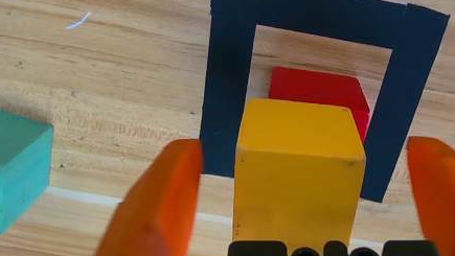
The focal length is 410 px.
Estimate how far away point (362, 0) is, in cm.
17.6
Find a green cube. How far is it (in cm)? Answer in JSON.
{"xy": [1, 146], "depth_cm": 18.3}
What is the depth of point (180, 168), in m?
0.119
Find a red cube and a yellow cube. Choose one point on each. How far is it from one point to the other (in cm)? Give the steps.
Red cube: at (292, 84), depth ≈ 17.6 cm
Yellow cube: at (301, 156), depth ≈ 11.7 cm
Offset across the image ≈ 2.7 cm
Depth offset = 17.6 - 11.7 = 5.9 cm
Distance = √(offset across the image² + depth offset²) = √(2.7² + 5.9²) = 6.5 cm
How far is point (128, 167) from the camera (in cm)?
21.8
